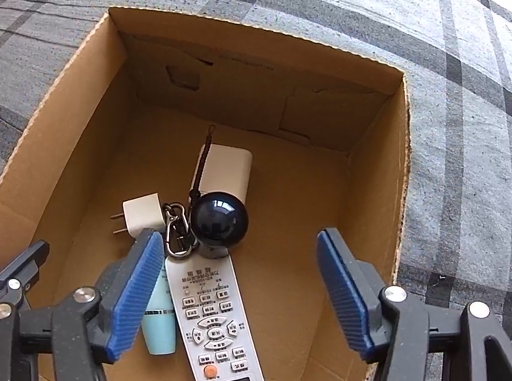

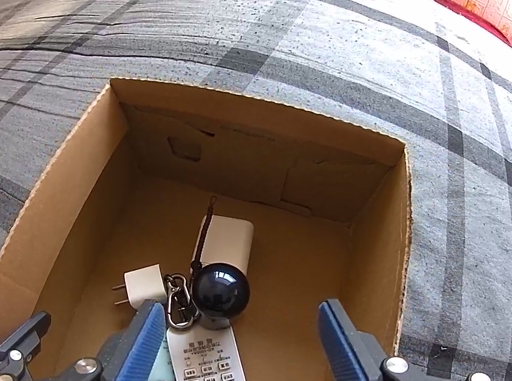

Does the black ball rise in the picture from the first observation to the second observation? No
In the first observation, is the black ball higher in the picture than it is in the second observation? Yes
